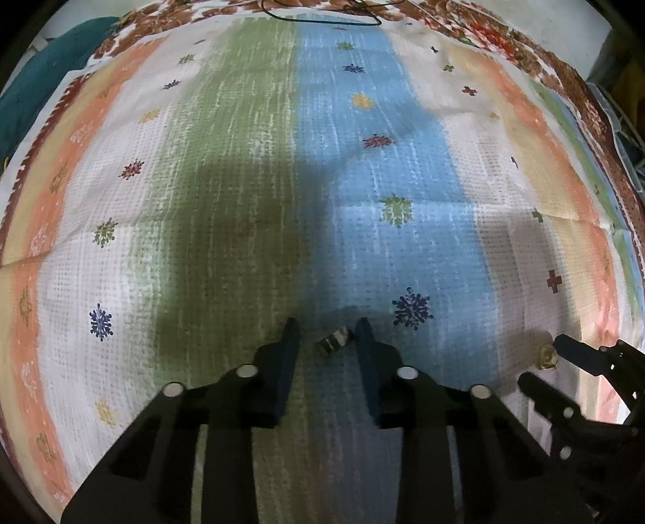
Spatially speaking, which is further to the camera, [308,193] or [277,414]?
[308,193]

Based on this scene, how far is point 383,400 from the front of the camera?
0.226 ft

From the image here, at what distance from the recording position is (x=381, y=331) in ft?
0.404

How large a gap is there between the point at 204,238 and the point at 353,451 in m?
0.140

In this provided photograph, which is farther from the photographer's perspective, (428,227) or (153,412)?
(428,227)

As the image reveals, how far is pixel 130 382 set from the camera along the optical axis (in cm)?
9.4

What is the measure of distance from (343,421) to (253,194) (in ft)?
0.439

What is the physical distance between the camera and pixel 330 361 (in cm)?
11.6

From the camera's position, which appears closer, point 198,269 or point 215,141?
point 198,269

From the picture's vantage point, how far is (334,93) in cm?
17.2

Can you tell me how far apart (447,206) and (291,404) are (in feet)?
0.488

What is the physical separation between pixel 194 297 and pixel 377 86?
0.225 m

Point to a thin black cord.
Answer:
[322, 15]

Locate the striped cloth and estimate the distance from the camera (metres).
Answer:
[250, 169], 0.142 metres

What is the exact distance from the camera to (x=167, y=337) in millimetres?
107

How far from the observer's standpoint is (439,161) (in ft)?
0.513

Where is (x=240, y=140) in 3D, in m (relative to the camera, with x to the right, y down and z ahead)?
(-0.059, -0.087, 0.148)

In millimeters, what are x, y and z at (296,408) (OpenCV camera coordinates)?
(-15, 69, 106)

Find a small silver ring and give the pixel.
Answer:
(334, 341)

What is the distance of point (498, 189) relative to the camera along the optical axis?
6.15 inches
